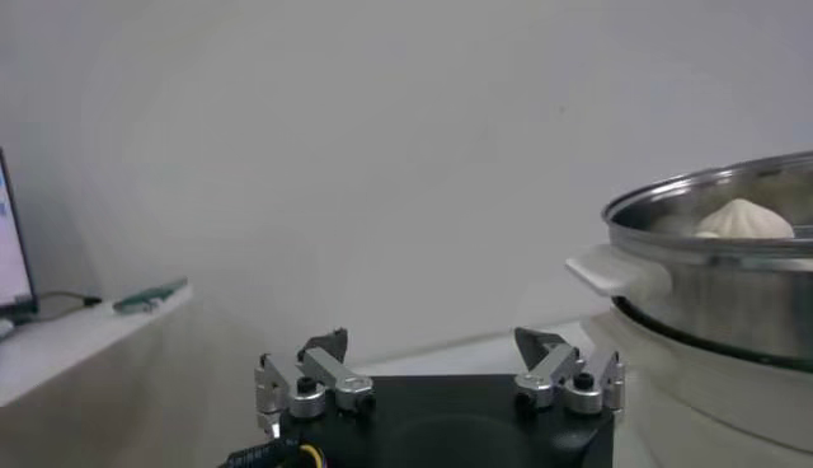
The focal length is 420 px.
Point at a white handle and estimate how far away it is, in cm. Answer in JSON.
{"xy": [619, 275], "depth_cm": 28.1}
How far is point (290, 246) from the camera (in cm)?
65.3
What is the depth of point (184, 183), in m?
0.641
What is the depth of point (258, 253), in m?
0.658
